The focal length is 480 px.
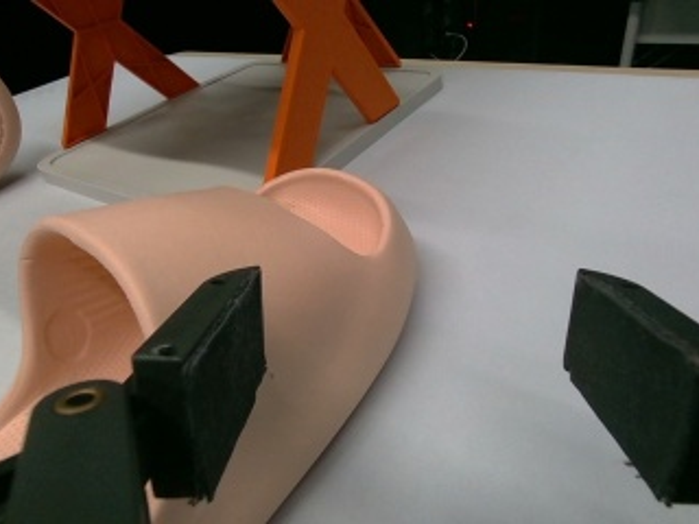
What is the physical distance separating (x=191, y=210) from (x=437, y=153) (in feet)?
0.650

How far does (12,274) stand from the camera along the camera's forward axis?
281 millimetres

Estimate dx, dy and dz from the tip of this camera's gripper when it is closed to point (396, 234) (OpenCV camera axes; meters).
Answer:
(0.005, -0.017, 0.077)

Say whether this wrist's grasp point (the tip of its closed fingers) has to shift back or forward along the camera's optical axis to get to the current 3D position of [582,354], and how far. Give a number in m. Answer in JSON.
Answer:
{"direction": "back", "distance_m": 0.019}

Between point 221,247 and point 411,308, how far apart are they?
9.3 centimetres

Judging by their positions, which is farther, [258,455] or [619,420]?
[258,455]

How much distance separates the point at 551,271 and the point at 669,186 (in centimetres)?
9.6

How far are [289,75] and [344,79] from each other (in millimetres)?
45

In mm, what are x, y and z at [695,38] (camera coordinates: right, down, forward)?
(1179, -764, 1557)

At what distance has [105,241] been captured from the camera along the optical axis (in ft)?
0.416

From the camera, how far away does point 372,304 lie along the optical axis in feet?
0.540

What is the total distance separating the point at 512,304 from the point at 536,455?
6.7 centimetres

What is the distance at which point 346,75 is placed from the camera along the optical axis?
0.294m

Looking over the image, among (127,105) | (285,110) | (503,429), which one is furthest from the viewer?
(127,105)

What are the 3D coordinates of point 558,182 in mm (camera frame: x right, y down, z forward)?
(116, -44, 259)

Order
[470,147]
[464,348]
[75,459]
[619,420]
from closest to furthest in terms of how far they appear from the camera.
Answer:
[75,459] < [619,420] < [464,348] < [470,147]

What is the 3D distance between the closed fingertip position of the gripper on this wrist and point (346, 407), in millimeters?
57

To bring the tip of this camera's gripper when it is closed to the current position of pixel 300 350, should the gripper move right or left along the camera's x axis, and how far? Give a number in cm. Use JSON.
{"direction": "left", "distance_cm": 2.8}

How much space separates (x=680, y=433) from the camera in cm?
6.6

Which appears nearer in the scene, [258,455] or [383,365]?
[258,455]

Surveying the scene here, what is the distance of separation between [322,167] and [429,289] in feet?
0.419

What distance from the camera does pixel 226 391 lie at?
79 millimetres

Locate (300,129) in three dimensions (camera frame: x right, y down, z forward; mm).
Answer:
(-28, -76, 273)

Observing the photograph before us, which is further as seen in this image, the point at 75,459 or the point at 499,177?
the point at 499,177

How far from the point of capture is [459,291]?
206mm

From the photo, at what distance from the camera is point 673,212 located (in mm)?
222

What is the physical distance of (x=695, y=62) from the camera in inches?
71.29
